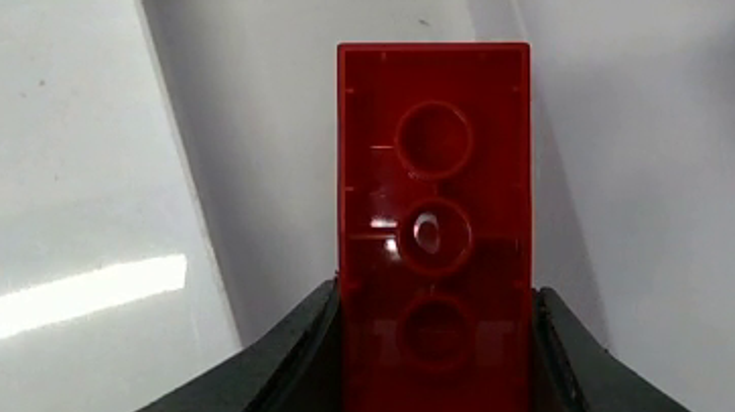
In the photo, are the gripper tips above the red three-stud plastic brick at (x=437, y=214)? No
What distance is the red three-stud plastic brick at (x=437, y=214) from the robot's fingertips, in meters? About 0.027 m
